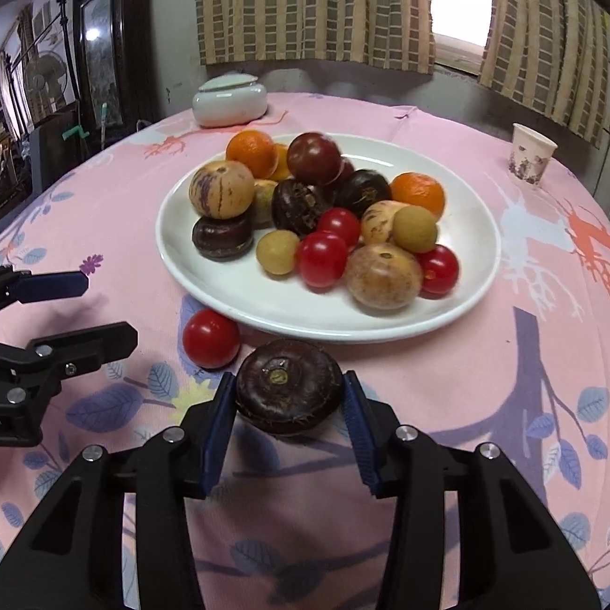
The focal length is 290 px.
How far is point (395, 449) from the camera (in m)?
0.07
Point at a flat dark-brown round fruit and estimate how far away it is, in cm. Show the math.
Pixel: (288, 387)
Endpoints: (236, 386), (342, 386)
Apparent span = 342 - 236 = 106 px
True span ≈ 4.3 cm
Distance = focal length · true span / apparent span = 290 · 4.3 / 106 = 11.8 cm
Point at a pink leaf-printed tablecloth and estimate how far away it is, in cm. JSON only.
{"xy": [530, 399], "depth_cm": 12.1}
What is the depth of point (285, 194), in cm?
17.6
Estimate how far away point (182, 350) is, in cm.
15.6
